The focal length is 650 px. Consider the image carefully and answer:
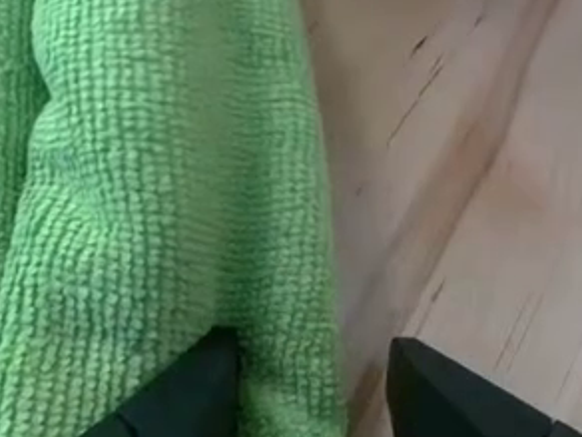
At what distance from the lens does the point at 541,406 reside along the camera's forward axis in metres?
0.114

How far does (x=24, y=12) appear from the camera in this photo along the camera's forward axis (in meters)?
0.120

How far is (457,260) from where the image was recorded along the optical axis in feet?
0.398

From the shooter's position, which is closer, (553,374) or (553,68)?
(553,374)

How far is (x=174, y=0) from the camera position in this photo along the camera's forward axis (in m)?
0.107

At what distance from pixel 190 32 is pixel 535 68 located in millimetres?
72

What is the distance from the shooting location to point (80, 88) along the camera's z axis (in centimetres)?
10.2

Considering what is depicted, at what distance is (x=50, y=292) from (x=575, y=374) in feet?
0.300

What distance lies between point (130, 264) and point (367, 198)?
4.9 centimetres

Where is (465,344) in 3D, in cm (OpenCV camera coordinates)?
(3.1, 2.3, 11.7)

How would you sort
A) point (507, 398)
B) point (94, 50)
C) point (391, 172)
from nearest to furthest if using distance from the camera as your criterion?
point (507, 398)
point (94, 50)
point (391, 172)

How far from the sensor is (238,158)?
0.111 metres

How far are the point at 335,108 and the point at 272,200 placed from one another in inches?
1.17

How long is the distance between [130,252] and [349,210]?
0.045 m

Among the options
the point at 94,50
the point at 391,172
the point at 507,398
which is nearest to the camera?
the point at 507,398

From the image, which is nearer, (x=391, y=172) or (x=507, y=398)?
(x=507, y=398)

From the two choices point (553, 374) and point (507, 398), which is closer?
point (507, 398)

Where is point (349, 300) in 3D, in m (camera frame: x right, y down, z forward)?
(0.011, 0.015, 0.117)

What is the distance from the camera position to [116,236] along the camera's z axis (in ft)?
0.316

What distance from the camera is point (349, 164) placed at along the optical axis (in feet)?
0.411

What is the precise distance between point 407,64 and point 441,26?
0.039 feet

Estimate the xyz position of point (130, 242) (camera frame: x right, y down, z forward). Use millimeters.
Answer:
(-24, 4, 96)

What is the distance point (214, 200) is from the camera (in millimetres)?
105
